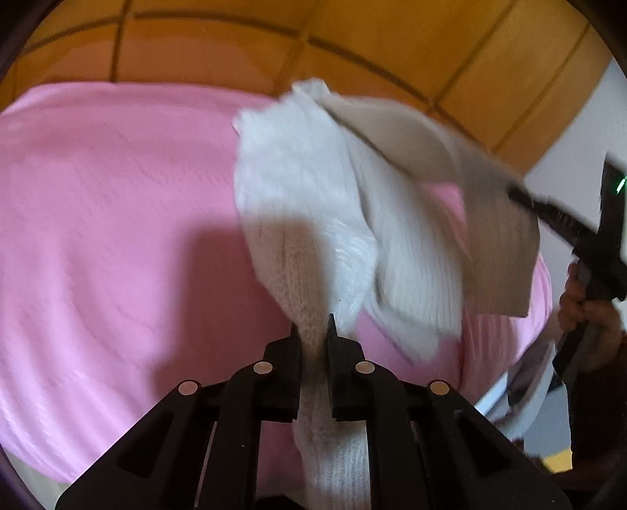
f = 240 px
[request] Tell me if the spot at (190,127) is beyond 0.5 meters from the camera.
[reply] no
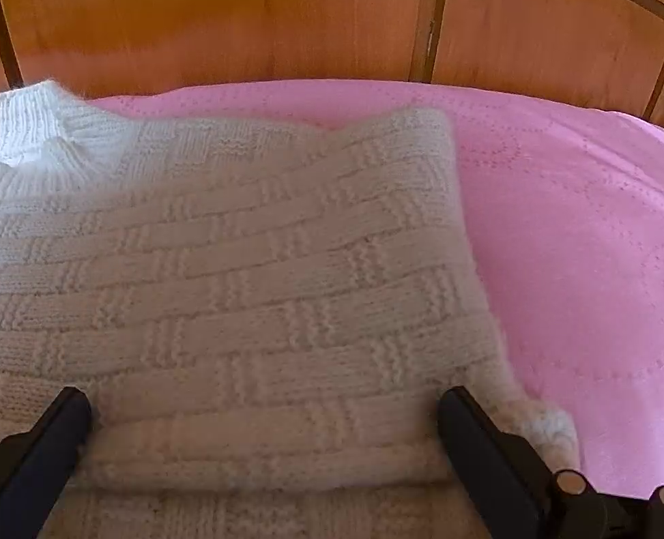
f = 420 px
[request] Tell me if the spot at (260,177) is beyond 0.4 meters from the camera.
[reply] no
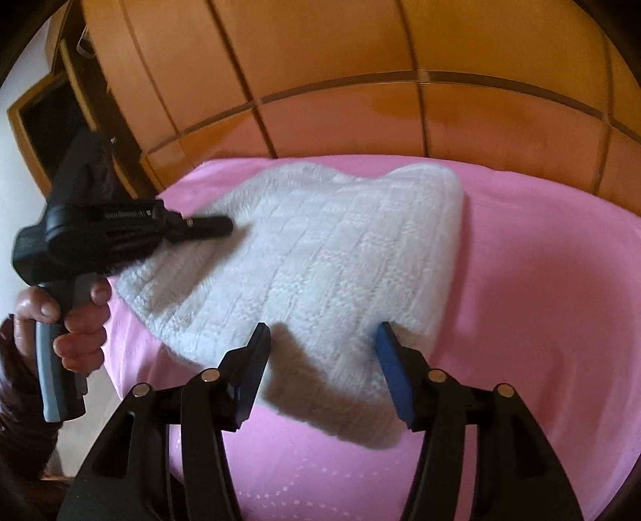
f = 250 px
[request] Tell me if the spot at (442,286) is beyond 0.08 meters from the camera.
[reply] yes
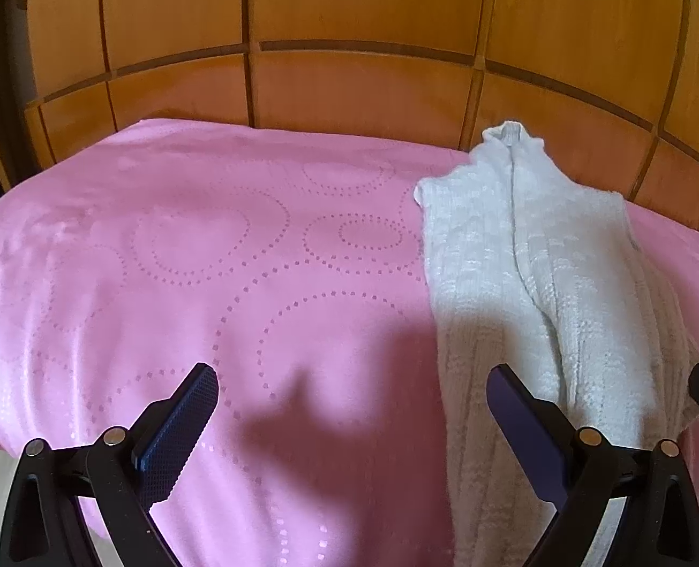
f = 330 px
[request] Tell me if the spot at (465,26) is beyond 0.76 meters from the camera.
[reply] no
